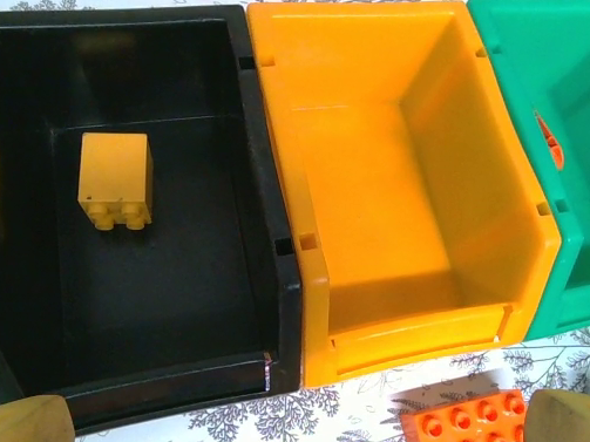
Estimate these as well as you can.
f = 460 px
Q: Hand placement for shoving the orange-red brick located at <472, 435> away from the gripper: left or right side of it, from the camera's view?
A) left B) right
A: A)
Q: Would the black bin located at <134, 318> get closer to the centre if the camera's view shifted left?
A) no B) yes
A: B)
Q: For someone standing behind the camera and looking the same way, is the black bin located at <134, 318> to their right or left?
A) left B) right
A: A)
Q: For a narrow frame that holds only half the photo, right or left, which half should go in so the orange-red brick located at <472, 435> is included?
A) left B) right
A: B)
